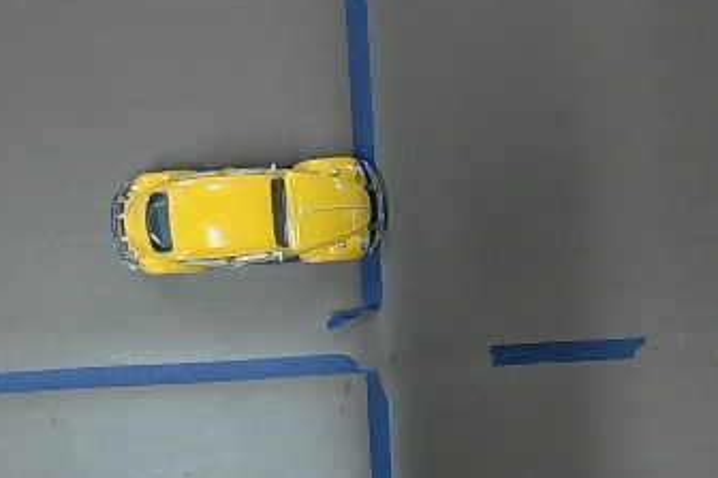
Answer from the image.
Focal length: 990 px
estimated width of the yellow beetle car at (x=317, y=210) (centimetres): 4.2
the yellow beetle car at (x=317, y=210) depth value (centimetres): 44.8
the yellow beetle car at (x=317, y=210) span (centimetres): 12.9
